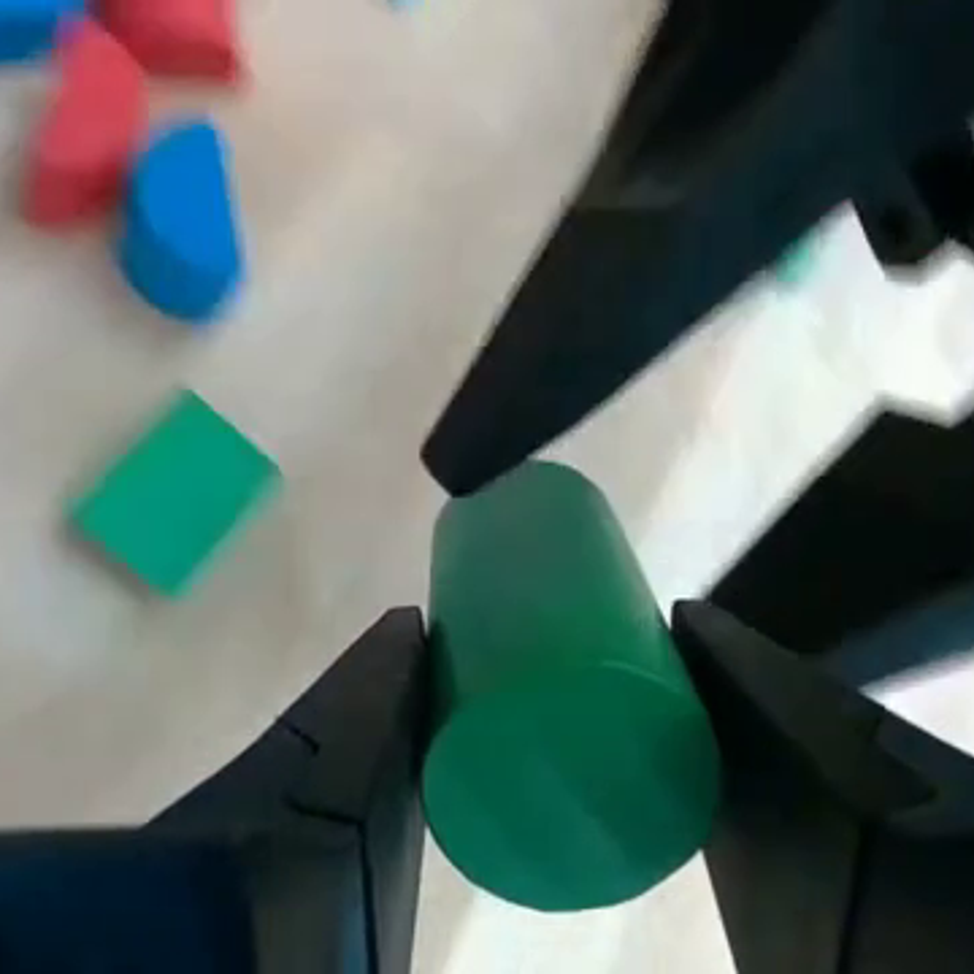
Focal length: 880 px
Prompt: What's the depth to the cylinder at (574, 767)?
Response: 0.083 meters from the camera.

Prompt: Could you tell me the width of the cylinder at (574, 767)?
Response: 0.027 meters

